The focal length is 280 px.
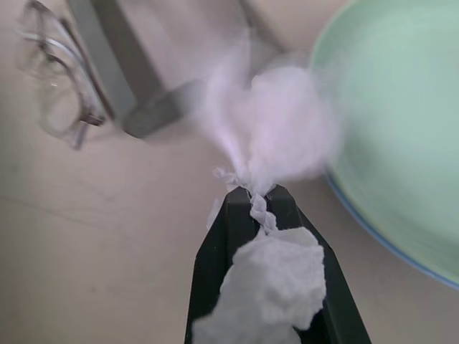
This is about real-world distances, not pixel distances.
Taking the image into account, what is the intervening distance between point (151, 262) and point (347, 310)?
11.1 centimetres

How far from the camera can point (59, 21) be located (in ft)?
0.69

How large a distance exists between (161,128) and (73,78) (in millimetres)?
79

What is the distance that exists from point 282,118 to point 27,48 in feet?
0.70

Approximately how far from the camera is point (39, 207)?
0.540 feet

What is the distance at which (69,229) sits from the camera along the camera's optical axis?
0.16 meters

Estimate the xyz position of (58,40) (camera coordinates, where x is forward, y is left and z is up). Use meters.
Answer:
(0.206, 0.123, 0.096)

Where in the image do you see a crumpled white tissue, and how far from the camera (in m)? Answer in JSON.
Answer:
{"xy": [280, 128], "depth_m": 0.096}

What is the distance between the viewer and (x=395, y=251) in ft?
0.36

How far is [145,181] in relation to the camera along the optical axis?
166 millimetres

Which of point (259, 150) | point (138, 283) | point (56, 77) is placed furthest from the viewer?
point (56, 77)

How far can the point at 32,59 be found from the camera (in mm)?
204

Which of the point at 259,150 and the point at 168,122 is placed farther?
the point at 168,122

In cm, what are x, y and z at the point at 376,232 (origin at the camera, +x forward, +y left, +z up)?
(11.2, -6.0, -2.5)

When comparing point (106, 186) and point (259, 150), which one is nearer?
point (259, 150)

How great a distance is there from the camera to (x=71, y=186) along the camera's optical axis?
0.17 m

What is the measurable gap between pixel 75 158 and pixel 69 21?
110mm

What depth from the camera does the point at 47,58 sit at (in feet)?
0.67
